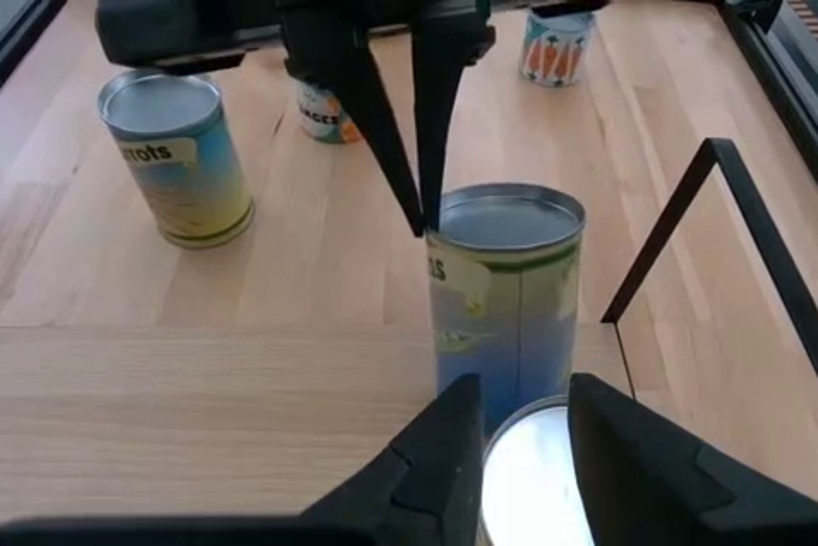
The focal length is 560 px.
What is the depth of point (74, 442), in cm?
25.9
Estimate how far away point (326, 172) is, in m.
0.44
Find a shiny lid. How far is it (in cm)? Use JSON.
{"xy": [153, 103], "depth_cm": 32.6}
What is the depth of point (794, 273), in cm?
18.0
